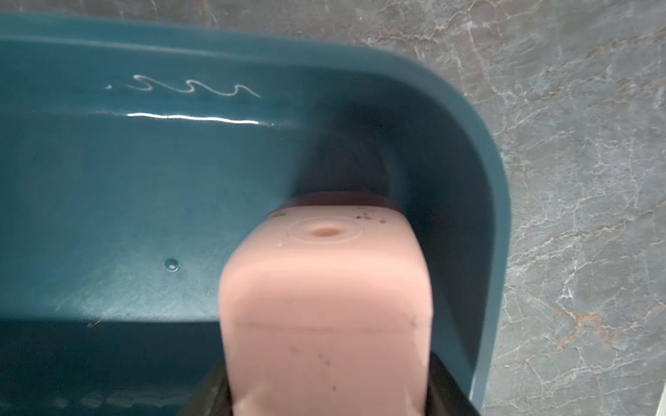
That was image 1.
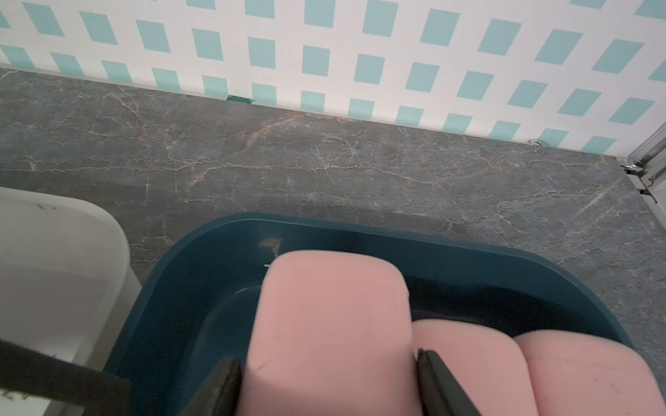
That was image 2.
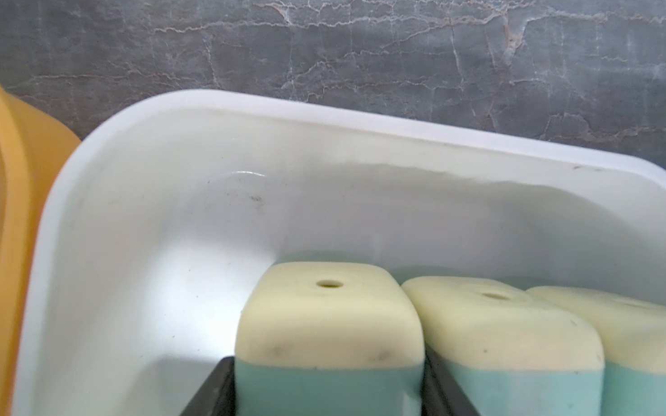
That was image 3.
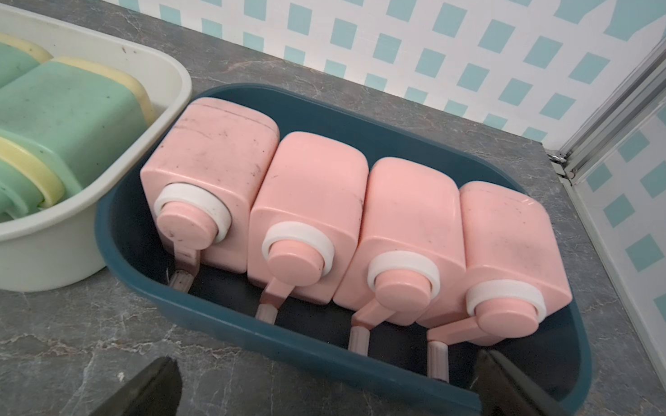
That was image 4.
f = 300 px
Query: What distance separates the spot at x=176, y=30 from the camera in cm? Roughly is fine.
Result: 39 cm.
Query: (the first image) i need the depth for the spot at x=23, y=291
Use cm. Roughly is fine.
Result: 14 cm.
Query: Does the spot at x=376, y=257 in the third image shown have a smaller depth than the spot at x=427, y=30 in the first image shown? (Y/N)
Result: N.
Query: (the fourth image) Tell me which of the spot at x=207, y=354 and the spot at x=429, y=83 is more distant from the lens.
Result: The spot at x=429, y=83.
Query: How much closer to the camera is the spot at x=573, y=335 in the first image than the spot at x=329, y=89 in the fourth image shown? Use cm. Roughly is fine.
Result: 20 cm.
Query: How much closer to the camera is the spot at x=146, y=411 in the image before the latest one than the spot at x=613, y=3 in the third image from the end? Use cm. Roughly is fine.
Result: 14 cm.
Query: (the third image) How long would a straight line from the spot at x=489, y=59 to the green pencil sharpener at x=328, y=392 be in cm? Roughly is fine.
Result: 19 cm.
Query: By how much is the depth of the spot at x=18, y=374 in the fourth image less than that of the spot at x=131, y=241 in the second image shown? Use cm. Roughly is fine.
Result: 9 cm.
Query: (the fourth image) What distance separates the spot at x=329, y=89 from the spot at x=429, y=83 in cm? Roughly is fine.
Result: 15 cm.
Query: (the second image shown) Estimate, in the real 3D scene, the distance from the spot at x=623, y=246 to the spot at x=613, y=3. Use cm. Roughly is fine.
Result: 21 cm.
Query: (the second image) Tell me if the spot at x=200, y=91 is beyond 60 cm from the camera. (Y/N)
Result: N.
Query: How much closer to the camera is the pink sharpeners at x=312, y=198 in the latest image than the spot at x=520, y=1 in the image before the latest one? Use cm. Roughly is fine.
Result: 4 cm.
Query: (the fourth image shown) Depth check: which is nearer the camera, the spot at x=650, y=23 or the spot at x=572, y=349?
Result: The spot at x=572, y=349.
